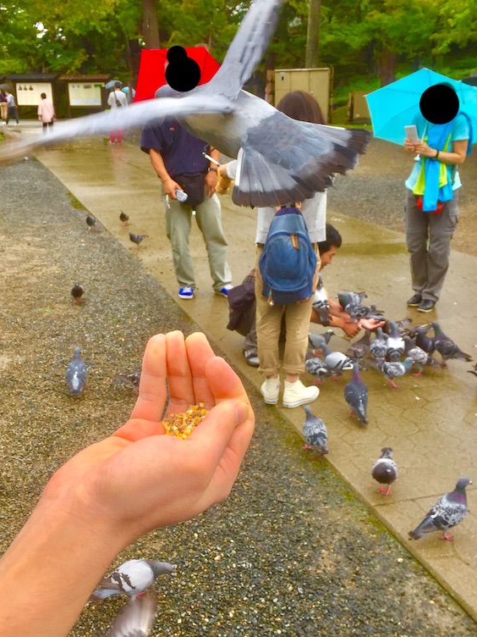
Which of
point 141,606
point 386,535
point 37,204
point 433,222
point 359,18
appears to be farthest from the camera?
point 359,18

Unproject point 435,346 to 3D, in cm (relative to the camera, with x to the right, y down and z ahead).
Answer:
(153, 22, 498)

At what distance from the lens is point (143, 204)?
1158cm

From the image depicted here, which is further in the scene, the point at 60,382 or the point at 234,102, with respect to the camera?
the point at 60,382

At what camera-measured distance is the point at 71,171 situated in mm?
16496

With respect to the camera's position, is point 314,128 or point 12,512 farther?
point 12,512

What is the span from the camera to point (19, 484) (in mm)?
3634

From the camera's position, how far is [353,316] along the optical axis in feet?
18.0

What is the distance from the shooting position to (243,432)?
135cm

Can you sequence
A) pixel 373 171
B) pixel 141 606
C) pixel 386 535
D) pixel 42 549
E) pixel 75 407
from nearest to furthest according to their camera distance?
1. pixel 42 549
2. pixel 141 606
3. pixel 386 535
4. pixel 75 407
5. pixel 373 171

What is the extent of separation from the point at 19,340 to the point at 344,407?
3.09m

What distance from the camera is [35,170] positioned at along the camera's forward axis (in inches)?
677

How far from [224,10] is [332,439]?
3120mm

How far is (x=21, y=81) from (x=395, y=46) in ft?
40.7

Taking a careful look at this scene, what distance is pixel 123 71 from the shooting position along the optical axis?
85.3 ft

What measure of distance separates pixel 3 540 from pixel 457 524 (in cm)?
235

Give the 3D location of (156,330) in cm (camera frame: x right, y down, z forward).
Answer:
(-77, 12, 592)

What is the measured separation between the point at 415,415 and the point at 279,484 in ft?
4.16

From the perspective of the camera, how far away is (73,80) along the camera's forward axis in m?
15.3

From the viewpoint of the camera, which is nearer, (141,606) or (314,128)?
(314,128)

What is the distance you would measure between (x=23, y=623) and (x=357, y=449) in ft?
10.9

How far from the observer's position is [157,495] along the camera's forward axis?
1086 mm

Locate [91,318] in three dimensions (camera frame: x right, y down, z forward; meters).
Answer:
(-1.48, 0.01, 6.26)
